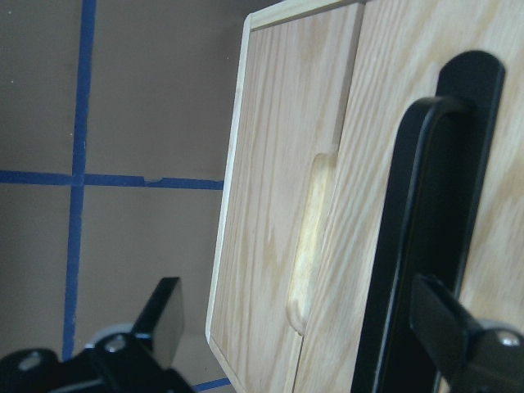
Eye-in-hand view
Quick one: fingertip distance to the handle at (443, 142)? 8.2 centimetres
